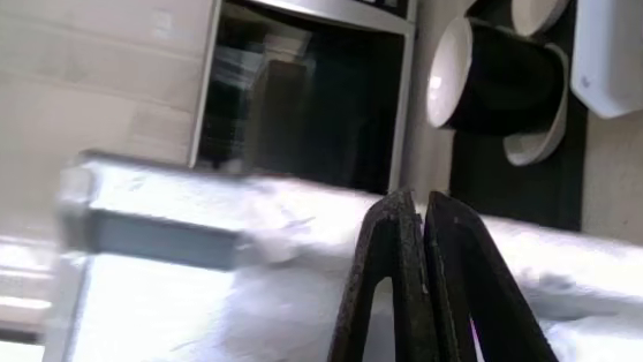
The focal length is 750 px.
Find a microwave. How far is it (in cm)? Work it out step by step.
Location: (311, 37)
Edge pixels: (208, 38), (411, 66)
Span in the image = √((411 - 208)² + (66 - 38)²) = 205 px
Real span ≈ 27.3 cm
Distance from the camera = focal length · real span / span in the image = 750 · 27.3 / 205 = 99.9 cm
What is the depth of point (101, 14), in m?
1.402
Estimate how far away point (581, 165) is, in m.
0.588
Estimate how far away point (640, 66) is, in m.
0.509
